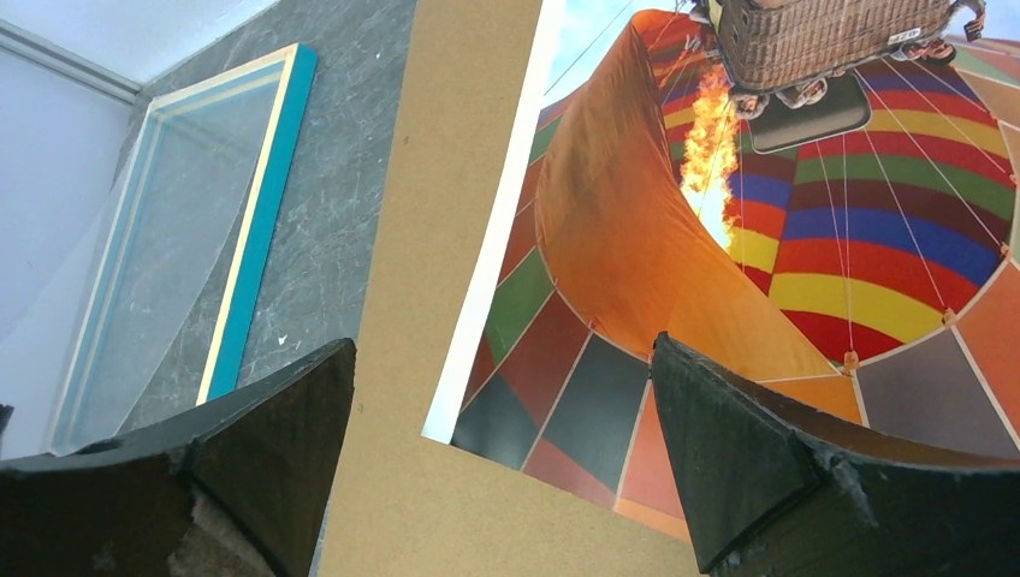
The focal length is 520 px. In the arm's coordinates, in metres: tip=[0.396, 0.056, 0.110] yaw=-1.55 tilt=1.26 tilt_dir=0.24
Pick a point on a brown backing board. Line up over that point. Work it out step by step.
Brown backing board: at (437, 513)
Spot straight below the gripper: (627, 384)
Gap right in the picture ≈ -0.109 m
Gap up in the picture ≈ -0.059 m
Picture right, in the arm's axes = (cos(yaw), sin(yaw)) = (cos(-1.55), sin(-1.55)) = (0.021, -1.000)
Picture up, in the arm's axes = (-sin(yaw), cos(yaw)) = (1.000, 0.021)
Move = gap right × picture right + gap up × picture up = -0.109 × (0.021, -1.000) + (-0.059) × (1.000, 0.021) = (-0.061, 0.108) m
Goal = tip + move = (0.396, 0.056) + (-0.061, 0.108) = (0.335, 0.164) m
Distance to move = √((-0.061)² + 0.108²) = 0.124 m
Lined up before the move (within 0.02 m)? 0.124 ≥ 0.02, so no
